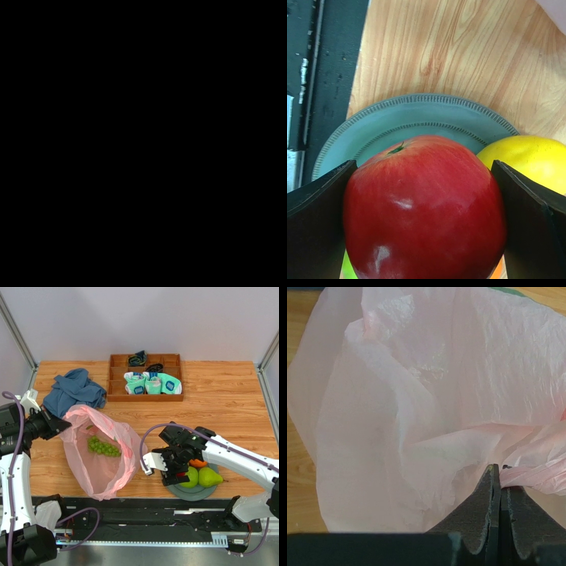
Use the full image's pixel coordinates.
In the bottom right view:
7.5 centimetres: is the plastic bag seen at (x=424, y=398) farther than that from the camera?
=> Yes
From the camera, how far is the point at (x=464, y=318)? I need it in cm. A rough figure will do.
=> 15 centimetres
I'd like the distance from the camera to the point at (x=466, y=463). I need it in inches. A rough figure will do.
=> 5 inches
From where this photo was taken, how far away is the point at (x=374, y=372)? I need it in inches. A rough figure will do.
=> 6 inches
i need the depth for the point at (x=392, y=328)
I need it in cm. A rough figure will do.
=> 16 centimetres
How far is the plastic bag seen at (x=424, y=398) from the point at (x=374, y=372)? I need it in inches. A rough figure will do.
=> 1 inch
